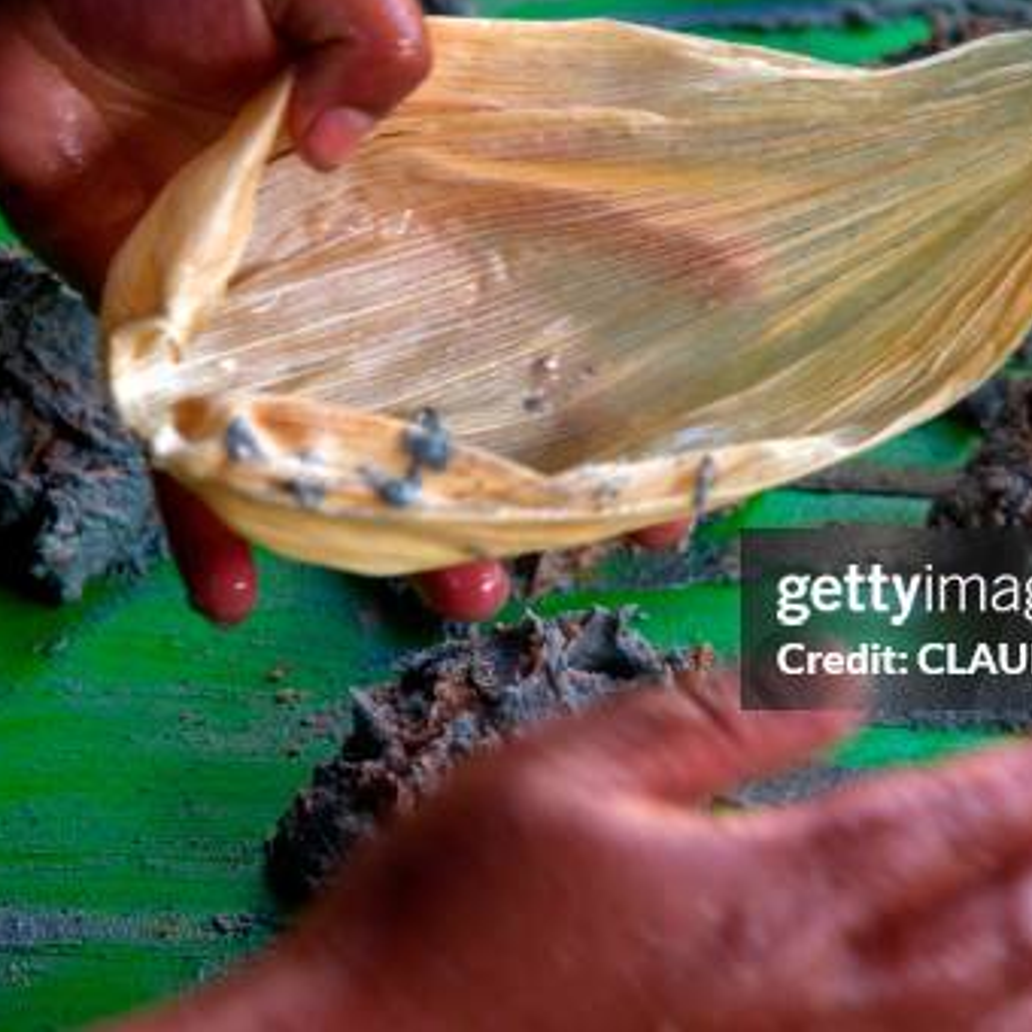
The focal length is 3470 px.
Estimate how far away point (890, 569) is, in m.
0.58
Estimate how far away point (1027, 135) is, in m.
0.52
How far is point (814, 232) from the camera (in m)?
0.53
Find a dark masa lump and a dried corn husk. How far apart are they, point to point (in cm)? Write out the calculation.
Dark masa lump: at (453, 723), depth ≈ 52.7 cm
Dried corn husk: at (641, 265), depth ≈ 53.0 cm
Difference in the image plane ≈ 7.6 cm
Depth difference = 53.0 − 52.7 = 0.3 cm
Straight-line distance = √(difference in the image plane² + depth difference²) = √(7.6² + 0.3²) = 7.6 cm
